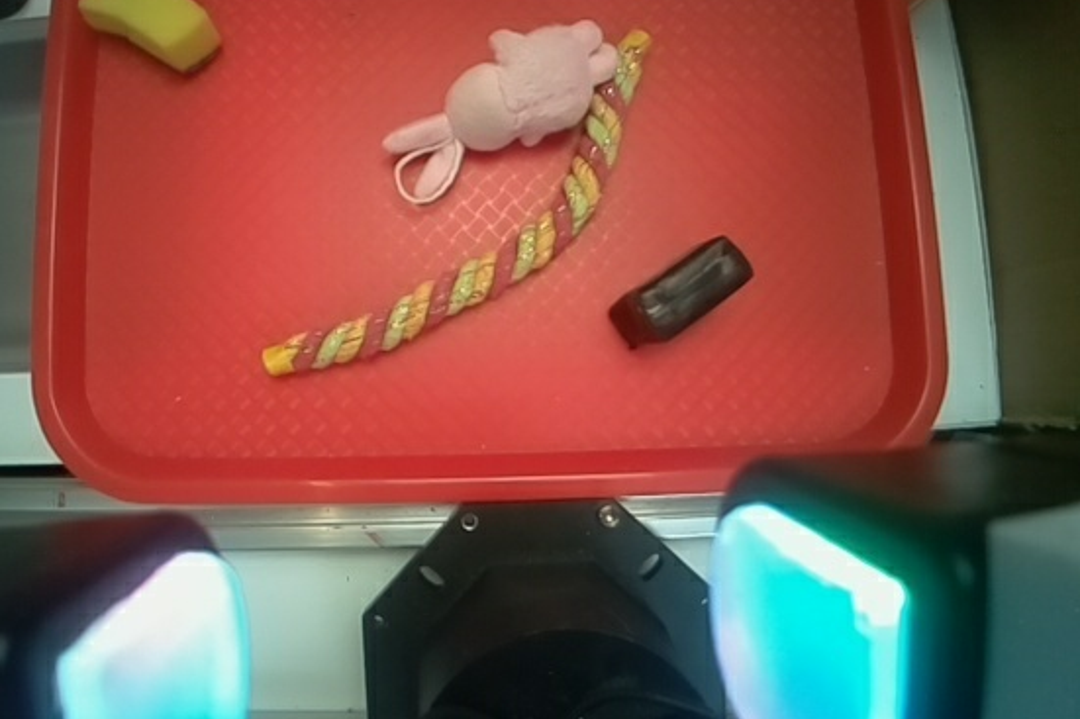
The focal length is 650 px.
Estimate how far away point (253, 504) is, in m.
0.276
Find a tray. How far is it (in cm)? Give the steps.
Pixel: (242, 236)
Edge pixels: (39, 188), (926, 167)
Span in pixels = sqrt((926 - 39)**2 + (188 - 167)**2) = 887 px
True span ~ 40.5 cm
Depth = focal length * true span / span in pixels = 650 * 40.5 / 887 = 29.7 cm
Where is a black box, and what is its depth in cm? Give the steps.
Pixel: (681, 290)
Edge pixels: (621, 334), (744, 253)
Span in pixels = sqrt((744 - 621)**2 + (334 - 253)**2) = 147 px
True span ~ 6.1 cm
Depth = focal length * true span / span in pixels = 650 * 6.1 / 147 = 27.0 cm
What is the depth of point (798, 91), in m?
0.304
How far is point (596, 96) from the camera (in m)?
0.289
